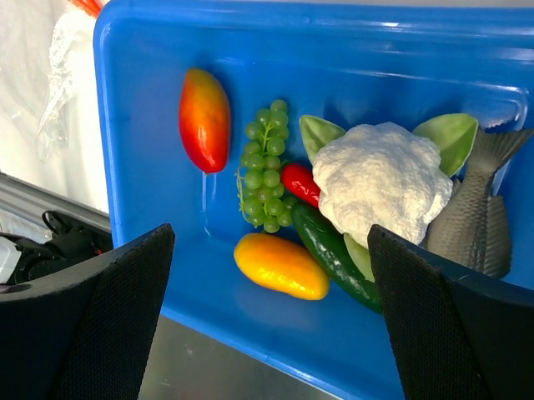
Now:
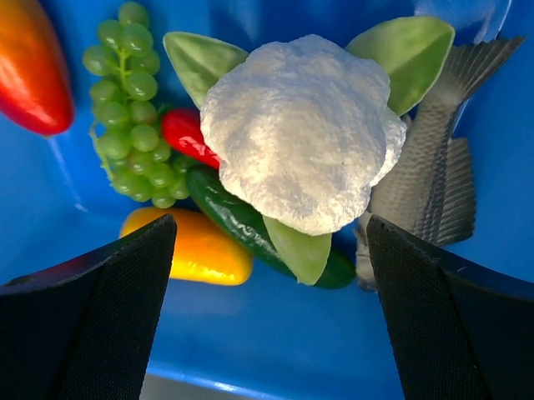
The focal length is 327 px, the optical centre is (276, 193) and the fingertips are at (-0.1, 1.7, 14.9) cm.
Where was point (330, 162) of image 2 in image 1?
[394, 195]
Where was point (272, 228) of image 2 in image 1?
[350, 246]
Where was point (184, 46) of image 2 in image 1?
[310, 123]
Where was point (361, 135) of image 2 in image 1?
[416, 180]
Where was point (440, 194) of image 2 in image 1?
[482, 237]
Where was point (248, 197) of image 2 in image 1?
[337, 216]
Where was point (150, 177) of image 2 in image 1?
[266, 208]
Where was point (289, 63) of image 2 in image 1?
[373, 136]
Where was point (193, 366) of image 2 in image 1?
[275, 352]
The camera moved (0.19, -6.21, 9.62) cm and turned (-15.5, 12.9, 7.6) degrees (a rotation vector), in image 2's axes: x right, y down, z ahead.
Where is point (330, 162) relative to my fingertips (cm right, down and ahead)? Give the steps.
In image 1: (394, 195)
Lens distortion: small
With the camera's turn undone = (394, 195) rotated by (15.5, -12.9, -7.6) degrees = (312, 96)
Parallax in y = 96 − 162 = -66 px
Pixels from centre = 96 − 193 = -97 px
Depth = (focal length × move down − pixels from centre × move ahead) ÷ parallax = (327 × (-6.21) − (-97) × 9.62) ÷ (-66) = (-2030.67 − (-933.14)) ÷ (-66) = -1097.53 ÷ (-66) = 16.6 cm
Right of the camera = (x − centre x) × depth ÷ focal length = (330 − 276) × 16.6 ÷ 327 = 2.7 cm
Down from the camera = (y − centre y) × depth ÷ focal length = (162 − 193) × 16.6 ÷ 327 = -1.6 cm
From the fingertips = (right, down, depth) − fingertips = (2.7, -1.6, 16.6) − (-0.1, 1.7, 14.9) = (2.8, -3.3, 1.7) cm
If I closed now, would that point be between the fingertips? no
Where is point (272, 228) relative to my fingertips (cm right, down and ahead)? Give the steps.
In image 1: (350, 246)
Lens distortion: small
With the camera's turn undone = (350, 246) rotated by (15.5, -12.9, -7.6) degrees = (275, 151)
Parallax in y = 151 − 228 = -77 px
Pixels from centre = 151 − 193 = -42 px
Depth = (focal length × move down − pixels from centre × move ahead) ÷ parallax = (327 × (-6.21) − (-42) × 9.62) ÷ (-77) = (-2030.67 − (-404.04)) ÷ (-77) = -1626.63 ÷ (-77) = 21.1 cm
Right of the camera = (x − centre x) × depth ÷ focal length = (272 − 276) × 21.1 ÷ 327 = -0.3 cm
Down from the camera = (y − centre y) × depth ÷ focal length = (228 − 193) × 21.1 ÷ 327 = 2.3 cm
From the fingertips = (right, down, depth) − fingertips = (-0.3, 2.3, 21.1) − (-0.1, 1.7, 14.9) = (-0.2, 0.6, 6.2) cm
If I closed now, would that point be between the fingertips? no
